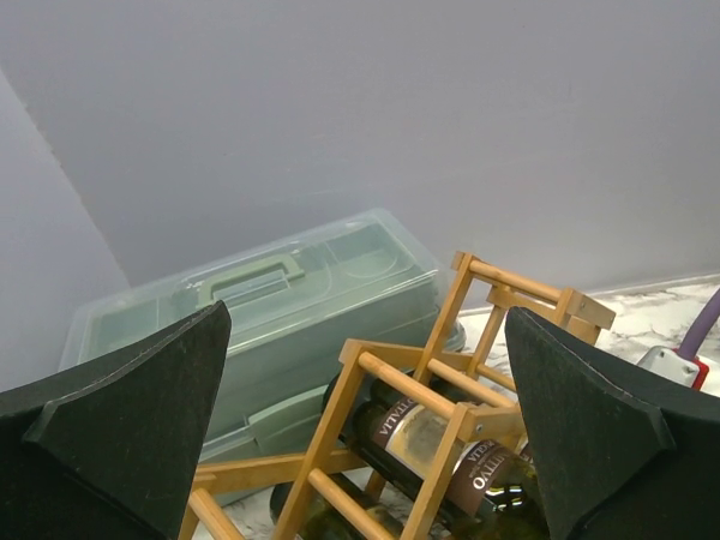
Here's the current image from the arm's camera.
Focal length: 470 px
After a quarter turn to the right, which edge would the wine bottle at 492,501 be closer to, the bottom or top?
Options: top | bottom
bottom

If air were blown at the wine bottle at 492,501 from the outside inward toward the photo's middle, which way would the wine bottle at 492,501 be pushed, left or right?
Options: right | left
left

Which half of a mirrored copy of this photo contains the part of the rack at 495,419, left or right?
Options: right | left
left

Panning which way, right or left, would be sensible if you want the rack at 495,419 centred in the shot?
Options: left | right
right

